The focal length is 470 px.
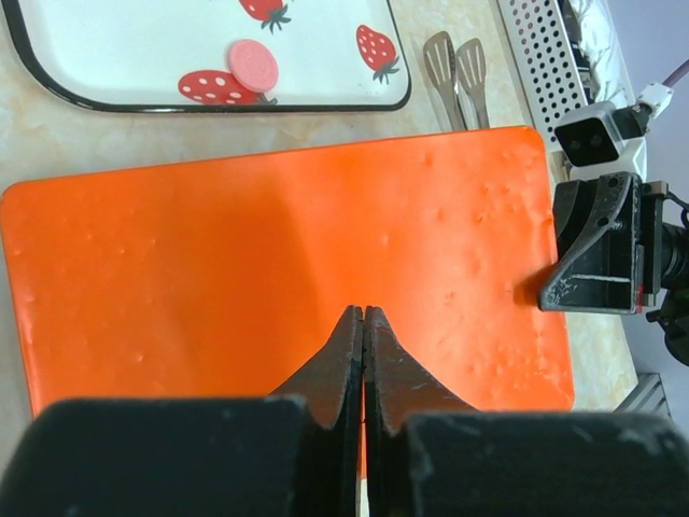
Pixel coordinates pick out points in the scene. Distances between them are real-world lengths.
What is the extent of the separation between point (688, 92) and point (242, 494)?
89.3cm

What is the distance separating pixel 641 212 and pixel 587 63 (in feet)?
1.416

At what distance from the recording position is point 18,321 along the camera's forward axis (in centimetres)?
24.6

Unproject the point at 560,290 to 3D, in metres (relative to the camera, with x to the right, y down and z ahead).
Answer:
(0.142, 0.021, 0.299)

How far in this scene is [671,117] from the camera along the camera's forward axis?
0.713m

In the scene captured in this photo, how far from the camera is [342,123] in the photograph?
1.500 ft

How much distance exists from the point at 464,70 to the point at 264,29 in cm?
29.8

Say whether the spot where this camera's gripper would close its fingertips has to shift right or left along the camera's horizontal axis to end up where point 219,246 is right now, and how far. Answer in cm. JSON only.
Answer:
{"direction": "left", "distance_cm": 7.6}

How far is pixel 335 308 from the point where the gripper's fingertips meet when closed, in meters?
0.125

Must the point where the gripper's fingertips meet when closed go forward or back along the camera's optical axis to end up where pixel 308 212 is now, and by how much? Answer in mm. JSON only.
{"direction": "forward", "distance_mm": 124}

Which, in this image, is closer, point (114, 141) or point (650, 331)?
point (114, 141)

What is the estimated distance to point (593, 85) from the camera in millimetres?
665

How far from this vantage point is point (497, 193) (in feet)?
0.972

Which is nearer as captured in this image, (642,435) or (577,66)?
(642,435)

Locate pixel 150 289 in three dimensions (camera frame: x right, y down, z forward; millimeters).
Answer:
(-104, 17, 254)

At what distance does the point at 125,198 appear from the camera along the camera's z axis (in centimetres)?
25.8

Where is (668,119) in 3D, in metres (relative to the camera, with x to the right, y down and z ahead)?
(0.519, -0.224, 0.717)

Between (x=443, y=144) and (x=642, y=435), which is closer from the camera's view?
(x=642, y=435)

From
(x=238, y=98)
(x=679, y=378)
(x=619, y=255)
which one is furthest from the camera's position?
(x=679, y=378)

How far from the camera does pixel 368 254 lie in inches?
10.95

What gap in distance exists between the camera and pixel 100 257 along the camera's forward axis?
0.252 m

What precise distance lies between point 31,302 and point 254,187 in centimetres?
12.9

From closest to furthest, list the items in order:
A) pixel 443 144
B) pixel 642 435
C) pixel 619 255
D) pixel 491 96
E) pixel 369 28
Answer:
pixel 642 435 < pixel 443 144 < pixel 619 255 < pixel 369 28 < pixel 491 96

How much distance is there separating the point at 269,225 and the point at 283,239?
11 mm

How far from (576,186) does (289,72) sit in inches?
10.44

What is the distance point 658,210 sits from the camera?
1.047 ft

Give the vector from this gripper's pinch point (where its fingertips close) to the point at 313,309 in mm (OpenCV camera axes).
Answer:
(-24, 10, 122)
